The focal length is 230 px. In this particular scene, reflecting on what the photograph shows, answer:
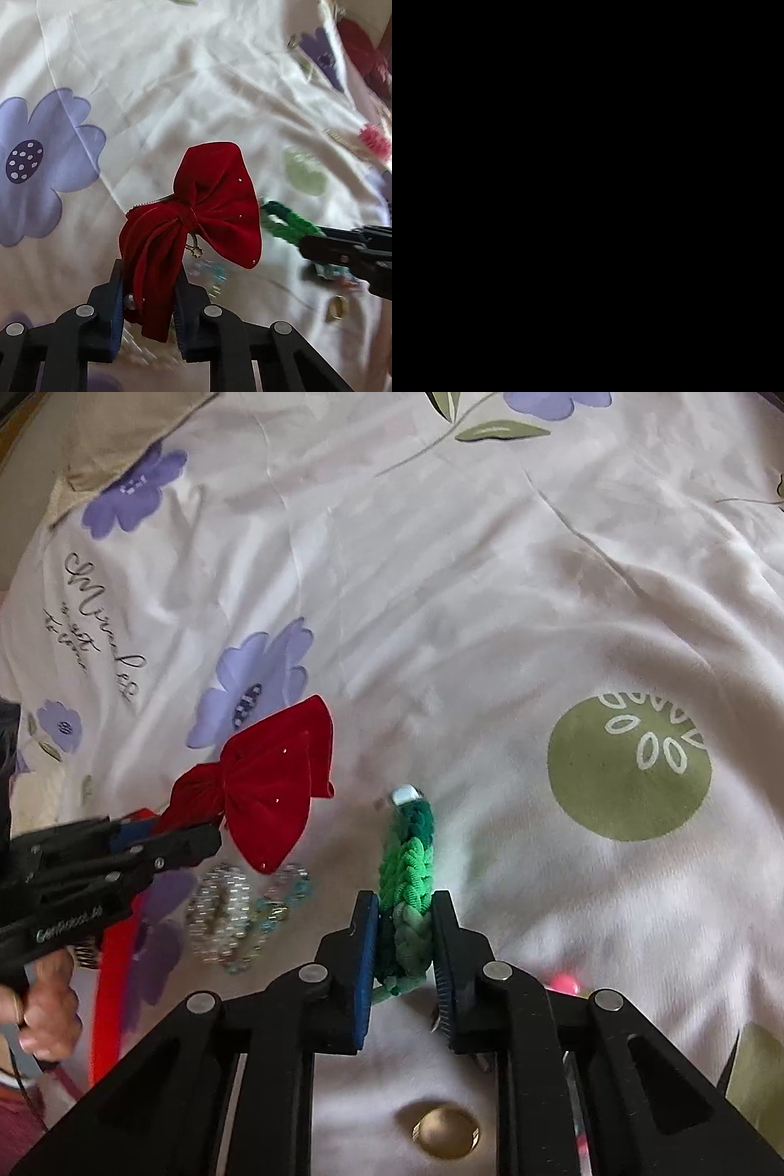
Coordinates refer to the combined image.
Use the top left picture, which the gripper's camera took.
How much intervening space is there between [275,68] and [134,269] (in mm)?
439

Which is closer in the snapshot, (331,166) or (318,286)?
(318,286)

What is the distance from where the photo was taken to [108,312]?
2.77 inches

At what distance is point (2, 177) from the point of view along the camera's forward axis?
16.0 centimetres

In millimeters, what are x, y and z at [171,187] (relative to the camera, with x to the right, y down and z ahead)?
(-21, -7, 201)

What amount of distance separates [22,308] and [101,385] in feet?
0.276

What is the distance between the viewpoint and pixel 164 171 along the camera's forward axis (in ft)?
0.676

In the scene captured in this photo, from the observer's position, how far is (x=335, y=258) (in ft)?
0.472

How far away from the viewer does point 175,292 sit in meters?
0.089

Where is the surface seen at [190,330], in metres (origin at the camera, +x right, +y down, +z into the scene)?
(0.000, 0.044, 0.068)

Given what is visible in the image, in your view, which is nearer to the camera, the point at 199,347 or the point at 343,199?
the point at 199,347

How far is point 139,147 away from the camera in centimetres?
20.9

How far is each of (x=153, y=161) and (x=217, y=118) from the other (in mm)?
94

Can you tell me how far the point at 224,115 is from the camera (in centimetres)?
25.8

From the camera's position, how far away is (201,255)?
0.175 metres

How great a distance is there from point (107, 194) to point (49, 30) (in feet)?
0.761

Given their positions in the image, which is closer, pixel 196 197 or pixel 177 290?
pixel 177 290
